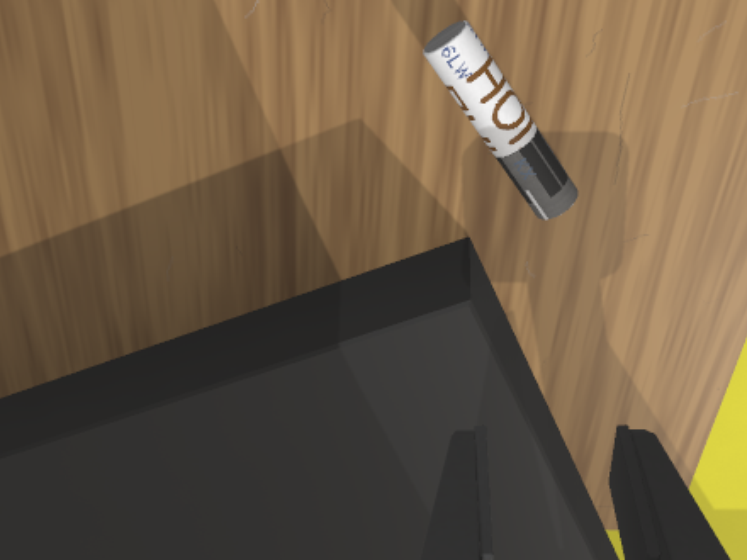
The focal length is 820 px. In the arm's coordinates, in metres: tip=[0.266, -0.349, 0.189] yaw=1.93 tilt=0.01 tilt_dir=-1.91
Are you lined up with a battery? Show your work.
Battery: at (501, 119)
Where the gripper would land: (505, 110)
Gap right in the image ≈ -0.001 m
Gap up in the image ≈ -0.002 m
Image right, in the arm's axes = (cos(yaw), sin(yaw)) = (cos(1.93), sin(1.93)) = (-0.352, 0.936)
Image up, in the arm's axes = (-sin(yaw), cos(yaw)) = (-0.936, -0.352)
Move = gap right × image right + gap up × image up = -0.001 × (-0.352, 0.936) + (-0.002) × (-0.936, -0.352) = (0.002, 0.000) m
Target = tip + move = (0.266, -0.349) + (0.002, 0.000) = (0.268, -0.349) m
Length of the move = √(0.002² + 0.000²) = 0.002 m
Lined up (within 0.02 m)? 0.002 < 0.02, so yes
